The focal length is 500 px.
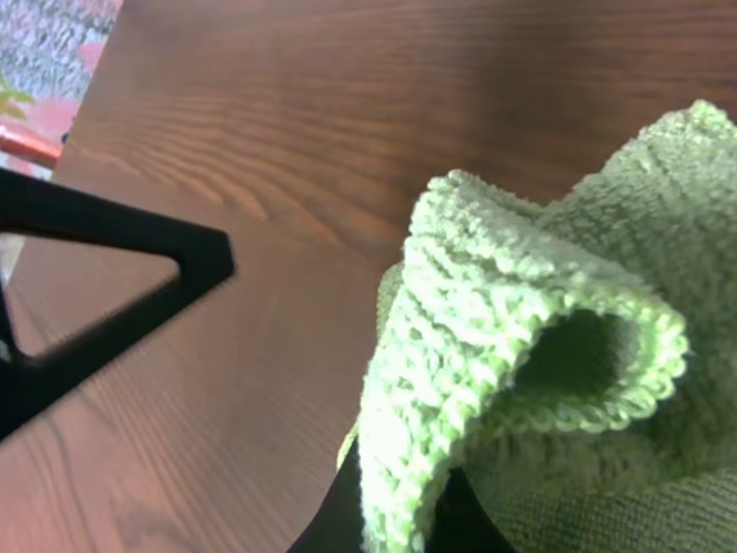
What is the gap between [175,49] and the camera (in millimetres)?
498

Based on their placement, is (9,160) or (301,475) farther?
(9,160)

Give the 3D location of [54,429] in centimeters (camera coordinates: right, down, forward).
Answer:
(-27.2, 13.3, 44.2)

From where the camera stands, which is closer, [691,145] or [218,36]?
[691,145]

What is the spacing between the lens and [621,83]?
18.0cm

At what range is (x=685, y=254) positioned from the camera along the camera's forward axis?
10.8 cm

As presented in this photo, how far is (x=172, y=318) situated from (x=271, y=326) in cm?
13.9

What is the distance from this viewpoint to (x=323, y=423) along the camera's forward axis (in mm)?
234

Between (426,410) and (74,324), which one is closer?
(426,410)

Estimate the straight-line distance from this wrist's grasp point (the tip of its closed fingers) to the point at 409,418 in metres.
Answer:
0.029

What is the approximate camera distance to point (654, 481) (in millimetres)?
117

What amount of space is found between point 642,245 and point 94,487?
1.304ft

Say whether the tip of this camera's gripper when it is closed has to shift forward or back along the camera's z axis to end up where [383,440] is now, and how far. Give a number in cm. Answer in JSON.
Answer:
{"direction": "back", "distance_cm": 2.4}

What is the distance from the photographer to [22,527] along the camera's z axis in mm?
431

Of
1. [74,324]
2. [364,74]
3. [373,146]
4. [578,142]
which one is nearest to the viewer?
[578,142]

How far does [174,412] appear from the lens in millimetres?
321

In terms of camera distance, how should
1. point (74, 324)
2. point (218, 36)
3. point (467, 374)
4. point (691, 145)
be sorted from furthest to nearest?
point (74, 324), point (218, 36), point (691, 145), point (467, 374)

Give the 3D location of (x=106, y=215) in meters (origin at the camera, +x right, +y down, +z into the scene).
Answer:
(-0.067, -0.016, 0.130)

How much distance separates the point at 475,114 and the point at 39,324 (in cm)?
52.5

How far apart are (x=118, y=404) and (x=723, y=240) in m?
0.389

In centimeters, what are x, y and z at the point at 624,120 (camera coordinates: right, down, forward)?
(9.3, -5.7, 17.5)

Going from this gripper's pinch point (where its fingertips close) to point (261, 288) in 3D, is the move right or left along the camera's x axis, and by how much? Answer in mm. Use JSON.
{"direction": "left", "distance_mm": 66}

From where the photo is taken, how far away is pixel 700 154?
11.0 cm

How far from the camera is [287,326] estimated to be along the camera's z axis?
0.884 feet

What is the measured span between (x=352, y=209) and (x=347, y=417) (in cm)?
10.4

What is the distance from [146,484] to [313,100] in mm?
264

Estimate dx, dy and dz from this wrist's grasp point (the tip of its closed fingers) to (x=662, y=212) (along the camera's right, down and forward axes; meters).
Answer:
(0.063, -0.049, 0.015)
